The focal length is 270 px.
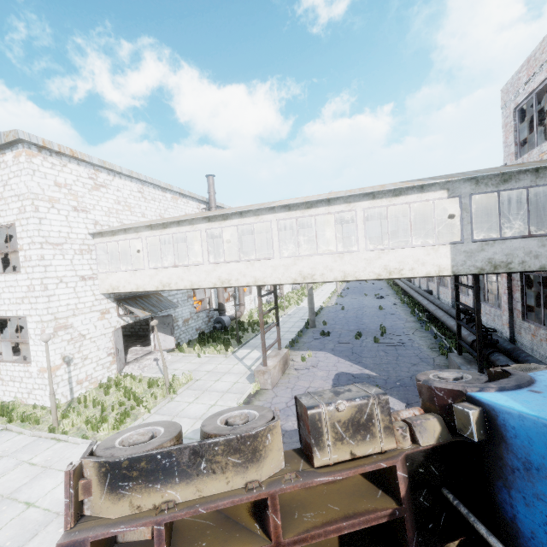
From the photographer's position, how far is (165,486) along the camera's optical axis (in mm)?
3697

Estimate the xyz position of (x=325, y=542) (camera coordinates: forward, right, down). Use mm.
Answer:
(4383, 829, 4307)

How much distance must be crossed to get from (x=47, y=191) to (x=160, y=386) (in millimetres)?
9904

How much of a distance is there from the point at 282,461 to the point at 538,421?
11.3 ft

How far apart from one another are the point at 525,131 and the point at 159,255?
20.3 meters

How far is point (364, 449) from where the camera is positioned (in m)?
4.24

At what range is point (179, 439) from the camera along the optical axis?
440 centimetres

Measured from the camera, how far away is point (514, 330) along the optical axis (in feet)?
42.2

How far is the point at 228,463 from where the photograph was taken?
12.7 ft

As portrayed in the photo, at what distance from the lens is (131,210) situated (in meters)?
16.0

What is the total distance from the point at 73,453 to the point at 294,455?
785 cm

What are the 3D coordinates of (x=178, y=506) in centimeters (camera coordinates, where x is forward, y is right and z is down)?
(363, -126, 309)

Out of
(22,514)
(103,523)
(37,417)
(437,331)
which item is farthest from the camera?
(437,331)

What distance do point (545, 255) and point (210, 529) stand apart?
1081 centimetres

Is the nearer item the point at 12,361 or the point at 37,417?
the point at 37,417

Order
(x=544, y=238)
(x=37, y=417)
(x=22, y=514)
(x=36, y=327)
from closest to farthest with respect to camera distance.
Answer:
(x=22, y=514) → (x=544, y=238) → (x=37, y=417) → (x=36, y=327)

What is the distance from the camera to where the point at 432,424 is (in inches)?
181

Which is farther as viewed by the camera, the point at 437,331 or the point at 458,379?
the point at 437,331

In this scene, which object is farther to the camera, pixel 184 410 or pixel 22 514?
pixel 184 410

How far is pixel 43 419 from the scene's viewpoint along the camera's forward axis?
10.6 metres

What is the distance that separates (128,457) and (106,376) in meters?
12.4

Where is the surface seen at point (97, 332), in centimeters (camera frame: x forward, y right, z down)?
(1355, -875, 294)

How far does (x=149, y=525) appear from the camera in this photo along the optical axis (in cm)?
341
